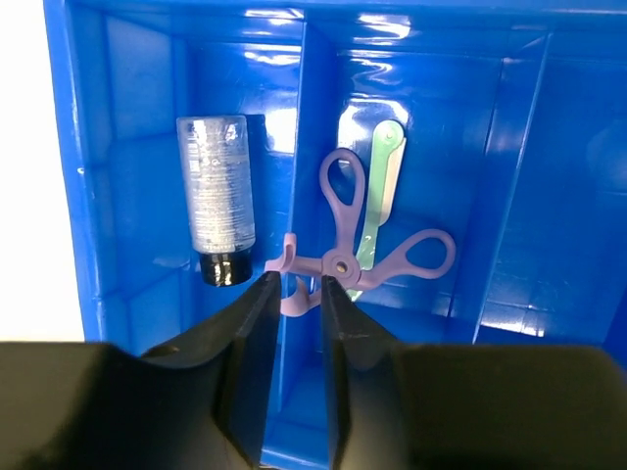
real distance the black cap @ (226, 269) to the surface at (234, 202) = 3.8 centimetres.
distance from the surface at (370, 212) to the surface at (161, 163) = 11.2 centimetres.
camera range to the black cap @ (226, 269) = 21.0 centimetres.
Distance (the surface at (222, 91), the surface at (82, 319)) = 13.6 centimetres.
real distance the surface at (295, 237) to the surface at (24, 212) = 22.6 centimetres.
